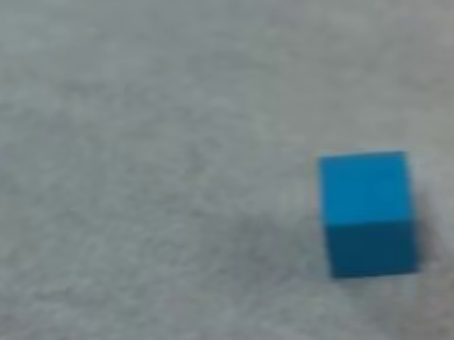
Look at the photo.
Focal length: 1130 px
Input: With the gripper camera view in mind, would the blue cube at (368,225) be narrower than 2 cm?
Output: No.
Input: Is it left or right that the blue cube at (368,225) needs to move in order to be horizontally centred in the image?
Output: Left.
